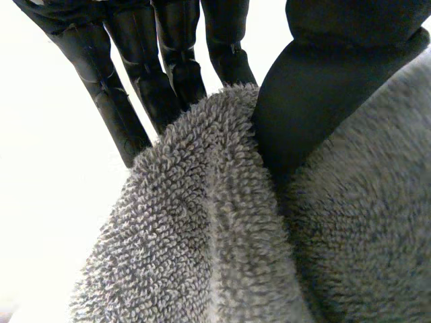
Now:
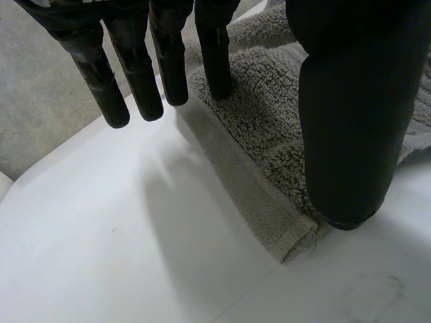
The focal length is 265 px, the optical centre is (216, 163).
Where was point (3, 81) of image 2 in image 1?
out of view
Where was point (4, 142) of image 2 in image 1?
out of view
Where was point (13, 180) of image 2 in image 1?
out of view
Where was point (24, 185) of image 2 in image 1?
out of view
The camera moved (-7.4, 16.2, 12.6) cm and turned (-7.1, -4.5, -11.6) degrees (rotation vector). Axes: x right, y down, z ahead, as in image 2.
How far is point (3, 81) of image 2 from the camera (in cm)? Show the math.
In image 1: out of view, so can't triangulate
Depth: about 47.6 cm
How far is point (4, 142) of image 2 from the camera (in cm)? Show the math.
In image 1: out of view, so can't triangulate
Depth: about 51.0 cm
